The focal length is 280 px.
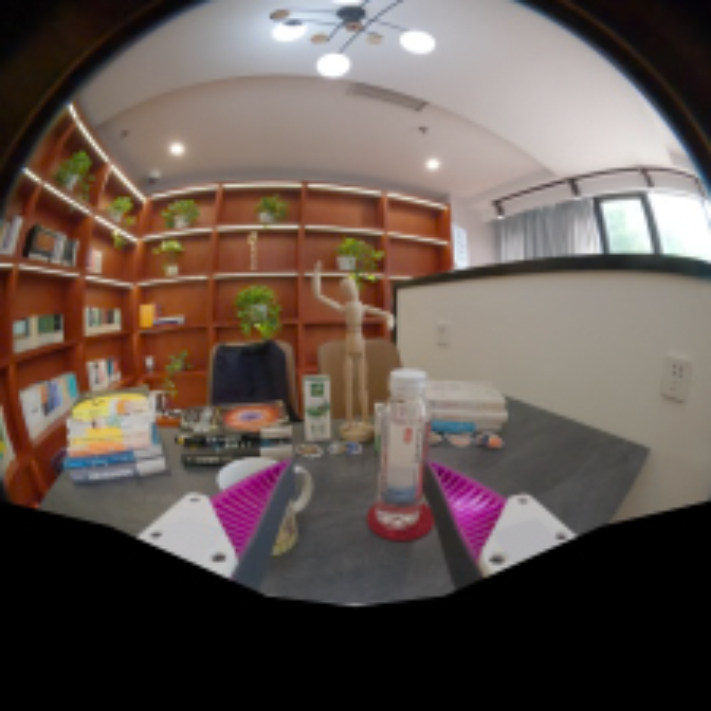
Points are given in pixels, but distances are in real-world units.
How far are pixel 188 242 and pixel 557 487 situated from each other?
9.506 ft

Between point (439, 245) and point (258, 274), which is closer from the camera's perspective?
point (258, 274)

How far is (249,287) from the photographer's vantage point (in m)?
2.179

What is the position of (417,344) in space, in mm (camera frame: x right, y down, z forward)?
(294, -47, 1340)

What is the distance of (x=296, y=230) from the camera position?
2307 millimetres

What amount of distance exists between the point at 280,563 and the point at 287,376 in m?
0.865

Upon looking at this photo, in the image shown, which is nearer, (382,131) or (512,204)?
(382,131)

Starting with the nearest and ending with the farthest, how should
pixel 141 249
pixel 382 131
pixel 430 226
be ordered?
pixel 382 131 < pixel 141 249 < pixel 430 226

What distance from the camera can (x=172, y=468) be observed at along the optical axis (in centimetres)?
38.3

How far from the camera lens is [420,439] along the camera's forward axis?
0.276 m

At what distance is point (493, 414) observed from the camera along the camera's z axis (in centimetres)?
53.7

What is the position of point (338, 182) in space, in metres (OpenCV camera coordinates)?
(-0.186, -1.652, 2.303)

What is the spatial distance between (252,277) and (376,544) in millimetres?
2440

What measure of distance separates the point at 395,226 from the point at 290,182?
1.164 metres

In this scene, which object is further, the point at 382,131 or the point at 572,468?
the point at 382,131

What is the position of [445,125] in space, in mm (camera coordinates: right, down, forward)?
(645, -1661, 1397)

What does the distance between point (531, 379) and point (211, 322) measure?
2.316 meters

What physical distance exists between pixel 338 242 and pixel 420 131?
1317 mm

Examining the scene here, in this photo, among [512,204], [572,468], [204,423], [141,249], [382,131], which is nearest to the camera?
[572,468]

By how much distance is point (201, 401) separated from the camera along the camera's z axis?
2319mm

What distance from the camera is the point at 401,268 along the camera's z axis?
8.987ft

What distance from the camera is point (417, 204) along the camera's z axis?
8.730ft

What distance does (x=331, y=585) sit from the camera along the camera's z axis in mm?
202
